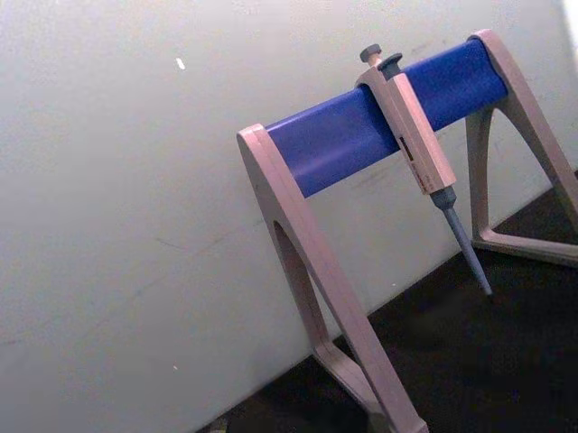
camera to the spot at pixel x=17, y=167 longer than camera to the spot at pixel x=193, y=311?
no

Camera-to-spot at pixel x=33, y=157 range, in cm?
about 31.0 centimeters

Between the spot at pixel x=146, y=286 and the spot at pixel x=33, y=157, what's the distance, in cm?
about 15.6 centimeters

